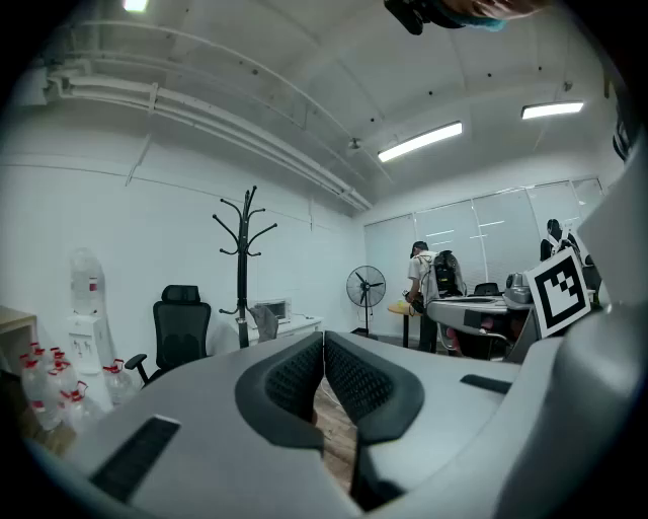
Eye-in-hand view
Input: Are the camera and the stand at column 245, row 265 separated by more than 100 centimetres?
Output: no
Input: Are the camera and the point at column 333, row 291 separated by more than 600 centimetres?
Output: no
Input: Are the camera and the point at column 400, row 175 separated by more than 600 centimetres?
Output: no
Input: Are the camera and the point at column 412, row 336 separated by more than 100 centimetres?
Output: yes
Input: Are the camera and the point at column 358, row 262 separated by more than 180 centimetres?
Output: yes
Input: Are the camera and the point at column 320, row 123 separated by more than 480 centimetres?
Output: no
